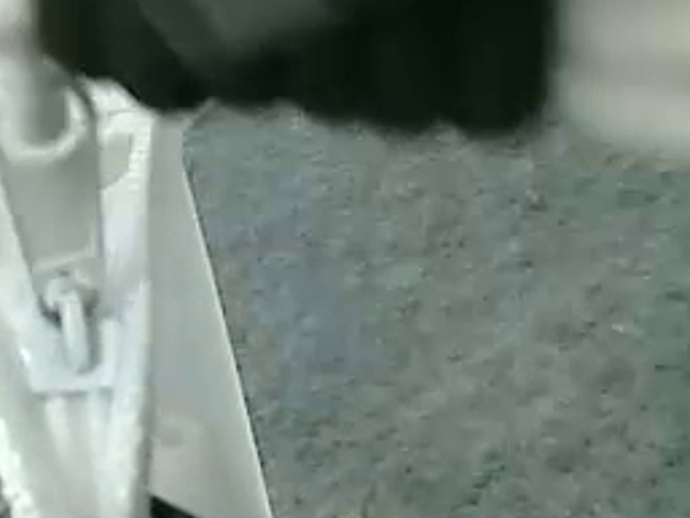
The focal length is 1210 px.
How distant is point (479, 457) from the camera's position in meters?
0.336

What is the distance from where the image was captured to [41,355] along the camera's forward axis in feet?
0.428

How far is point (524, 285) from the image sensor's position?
0.377 metres

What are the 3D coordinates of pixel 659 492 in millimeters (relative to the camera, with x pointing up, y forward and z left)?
(-58, 313, -77)

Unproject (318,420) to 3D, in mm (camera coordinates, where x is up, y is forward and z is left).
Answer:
(-48, 363, 8)

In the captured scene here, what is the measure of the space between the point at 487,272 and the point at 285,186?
0.097 meters

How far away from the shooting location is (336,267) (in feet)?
1.339

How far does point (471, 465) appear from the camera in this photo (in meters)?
0.335

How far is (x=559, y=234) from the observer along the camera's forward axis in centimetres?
38.6

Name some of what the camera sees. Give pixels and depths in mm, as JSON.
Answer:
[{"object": "zipper slider", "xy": [60, 331], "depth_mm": 133}]

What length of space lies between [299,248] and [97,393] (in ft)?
0.967

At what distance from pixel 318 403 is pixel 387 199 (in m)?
0.089

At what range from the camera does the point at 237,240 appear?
43.8 cm

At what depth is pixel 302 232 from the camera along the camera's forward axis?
1.402 ft

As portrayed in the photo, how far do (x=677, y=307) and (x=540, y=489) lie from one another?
0.224 feet
